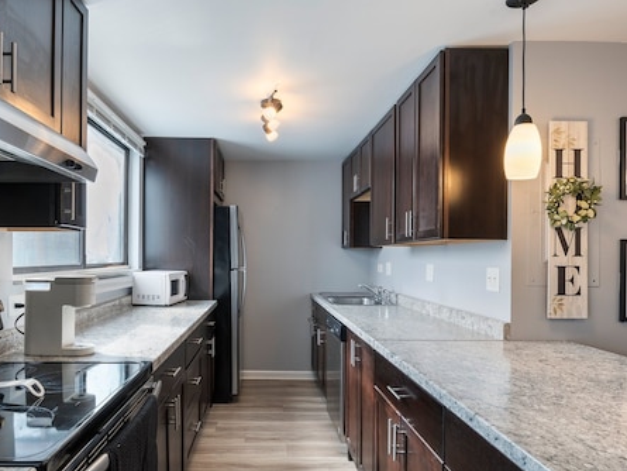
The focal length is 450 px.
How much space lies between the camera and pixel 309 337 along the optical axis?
4.68m

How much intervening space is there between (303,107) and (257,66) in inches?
28.3

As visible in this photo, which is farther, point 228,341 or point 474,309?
point 228,341

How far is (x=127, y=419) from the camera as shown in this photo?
127 cm

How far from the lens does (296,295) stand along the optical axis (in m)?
4.73

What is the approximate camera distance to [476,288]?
244cm

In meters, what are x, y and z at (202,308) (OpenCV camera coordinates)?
(-0.82, 0.54, 3.18)

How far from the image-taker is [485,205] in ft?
7.15

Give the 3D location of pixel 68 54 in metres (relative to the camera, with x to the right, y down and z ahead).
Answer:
(-0.94, -0.69, 1.64)

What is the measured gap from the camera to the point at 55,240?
2365 mm

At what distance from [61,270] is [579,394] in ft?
7.96

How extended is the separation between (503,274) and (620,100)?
937mm

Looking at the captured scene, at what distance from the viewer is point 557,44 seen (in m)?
2.22

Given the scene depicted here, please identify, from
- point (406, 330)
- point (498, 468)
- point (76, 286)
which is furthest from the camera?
point (406, 330)

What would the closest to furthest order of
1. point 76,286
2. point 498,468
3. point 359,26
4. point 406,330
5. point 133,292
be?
point 498,468
point 76,286
point 359,26
point 406,330
point 133,292

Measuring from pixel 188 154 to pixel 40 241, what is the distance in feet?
5.81

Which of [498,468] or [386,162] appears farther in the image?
[386,162]

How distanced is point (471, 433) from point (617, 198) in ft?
5.00

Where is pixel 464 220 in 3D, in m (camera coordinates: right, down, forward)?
(0.69, -0.06, 2.18)

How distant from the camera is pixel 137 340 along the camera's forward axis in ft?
6.45

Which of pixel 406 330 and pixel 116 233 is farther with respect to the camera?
pixel 116 233

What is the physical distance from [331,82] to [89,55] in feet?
4.29

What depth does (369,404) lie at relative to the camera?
2.26 metres
